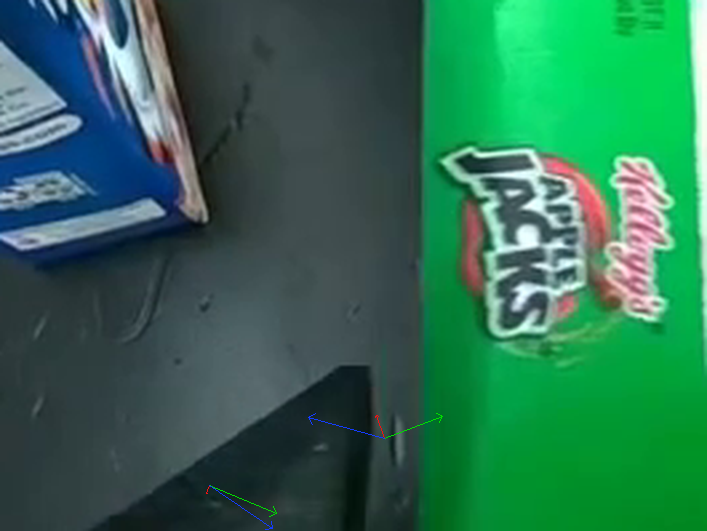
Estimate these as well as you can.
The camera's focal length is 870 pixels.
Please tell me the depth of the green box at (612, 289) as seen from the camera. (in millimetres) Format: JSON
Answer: {"estimate_mm": 81}
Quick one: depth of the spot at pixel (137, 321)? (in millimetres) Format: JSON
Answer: {"estimate_mm": 214}
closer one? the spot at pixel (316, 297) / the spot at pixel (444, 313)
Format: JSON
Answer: {"estimate": "spot at pixel (444, 313)"}
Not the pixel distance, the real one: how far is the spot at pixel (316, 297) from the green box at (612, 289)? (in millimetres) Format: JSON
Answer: {"estimate_mm": 135}
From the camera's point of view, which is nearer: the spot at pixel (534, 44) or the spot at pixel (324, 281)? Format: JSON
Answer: {"estimate": "spot at pixel (534, 44)"}
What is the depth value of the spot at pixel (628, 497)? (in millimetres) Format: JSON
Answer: {"estimate_mm": 76}
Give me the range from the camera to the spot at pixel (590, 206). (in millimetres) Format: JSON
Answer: {"estimate_mm": 83}
